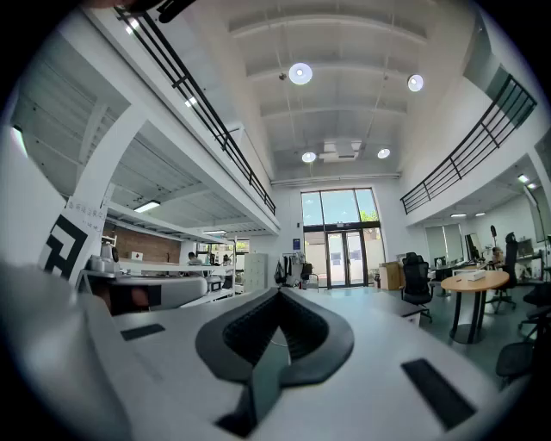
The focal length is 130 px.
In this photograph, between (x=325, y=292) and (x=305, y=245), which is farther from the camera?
(x=305, y=245)

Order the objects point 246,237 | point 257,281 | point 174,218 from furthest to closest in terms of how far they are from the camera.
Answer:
1. point 246,237
2. point 257,281
3. point 174,218

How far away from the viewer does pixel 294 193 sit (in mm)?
6056

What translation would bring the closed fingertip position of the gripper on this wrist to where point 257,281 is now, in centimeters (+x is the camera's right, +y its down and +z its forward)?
(-80.5, 223.8, 473.2)

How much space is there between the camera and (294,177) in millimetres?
6045

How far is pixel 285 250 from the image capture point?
539.3 cm

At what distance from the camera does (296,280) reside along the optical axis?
4.701m

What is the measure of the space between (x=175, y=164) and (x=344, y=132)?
19.083 ft

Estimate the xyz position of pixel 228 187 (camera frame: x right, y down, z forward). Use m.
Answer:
(-0.870, -0.623, 2.144)

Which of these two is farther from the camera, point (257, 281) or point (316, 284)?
point (257, 281)

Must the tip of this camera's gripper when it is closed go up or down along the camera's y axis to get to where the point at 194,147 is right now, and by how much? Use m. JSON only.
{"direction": "up", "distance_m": 1.023}

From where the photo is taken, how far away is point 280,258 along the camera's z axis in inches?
204.63

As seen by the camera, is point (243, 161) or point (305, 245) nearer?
point (243, 161)

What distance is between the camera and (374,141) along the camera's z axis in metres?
4.444

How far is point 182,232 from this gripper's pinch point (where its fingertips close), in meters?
1.786

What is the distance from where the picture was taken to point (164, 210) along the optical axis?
3268 millimetres

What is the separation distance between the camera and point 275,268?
5260mm

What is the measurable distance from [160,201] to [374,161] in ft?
27.855

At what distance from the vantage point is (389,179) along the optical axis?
5.185 metres

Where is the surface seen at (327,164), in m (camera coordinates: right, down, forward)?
(2.362, -2.799, 5.745)

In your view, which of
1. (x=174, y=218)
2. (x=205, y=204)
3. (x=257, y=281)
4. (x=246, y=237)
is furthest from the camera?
(x=246, y=237)

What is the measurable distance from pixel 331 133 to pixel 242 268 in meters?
7.021

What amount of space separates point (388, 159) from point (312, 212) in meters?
4.956

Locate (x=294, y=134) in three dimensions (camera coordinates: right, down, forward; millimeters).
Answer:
(620, -3535, 4610)

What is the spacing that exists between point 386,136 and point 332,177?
126.15 inches

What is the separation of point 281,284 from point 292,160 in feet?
18.208

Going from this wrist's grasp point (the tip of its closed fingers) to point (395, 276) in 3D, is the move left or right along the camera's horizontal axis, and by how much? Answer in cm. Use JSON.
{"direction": "right", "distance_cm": 421.4}
